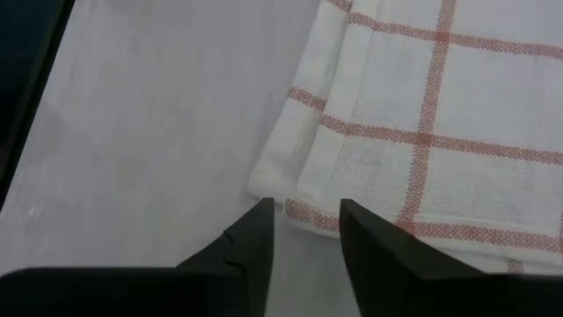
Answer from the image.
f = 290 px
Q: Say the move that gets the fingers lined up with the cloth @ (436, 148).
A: Right: 6.3 centimetres; up: 1.3 centimetres.
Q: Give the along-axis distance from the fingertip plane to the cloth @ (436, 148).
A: 3.3 centimetres.
